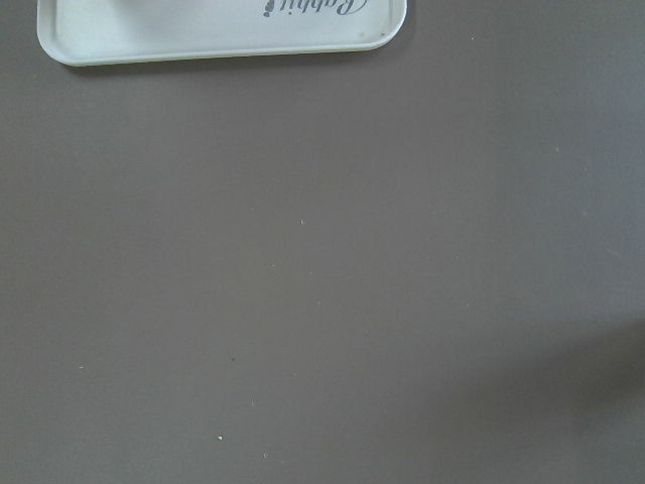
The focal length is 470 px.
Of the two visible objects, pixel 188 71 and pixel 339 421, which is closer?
pixel 339 421

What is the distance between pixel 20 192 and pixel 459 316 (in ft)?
1.23

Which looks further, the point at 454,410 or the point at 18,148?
the point at 18,148

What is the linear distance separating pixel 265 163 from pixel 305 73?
0.08m

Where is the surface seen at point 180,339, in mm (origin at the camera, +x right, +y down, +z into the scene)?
(-114, 76, 375)

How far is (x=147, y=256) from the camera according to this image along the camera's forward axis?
382 millimetres

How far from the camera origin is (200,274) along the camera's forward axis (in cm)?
37.8

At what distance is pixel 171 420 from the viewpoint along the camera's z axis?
14.59 inches

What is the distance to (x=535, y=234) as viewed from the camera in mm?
366

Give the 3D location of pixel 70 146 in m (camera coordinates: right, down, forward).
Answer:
(-0.212, -0.082, 0.393)

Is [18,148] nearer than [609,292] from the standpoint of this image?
No

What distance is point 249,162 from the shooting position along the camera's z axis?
0.38 m

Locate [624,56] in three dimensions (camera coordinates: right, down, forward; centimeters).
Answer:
(24.1, -15.0, 37.3)

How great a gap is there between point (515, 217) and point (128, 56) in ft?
1.12

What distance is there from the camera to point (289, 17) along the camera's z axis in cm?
38.8

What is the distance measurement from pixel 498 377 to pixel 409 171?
0.17 m

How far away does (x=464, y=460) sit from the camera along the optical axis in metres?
0.36

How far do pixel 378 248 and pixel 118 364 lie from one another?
228mm

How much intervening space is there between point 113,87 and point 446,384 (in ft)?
1.20

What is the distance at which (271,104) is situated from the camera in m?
0.39

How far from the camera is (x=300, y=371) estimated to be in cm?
36.8
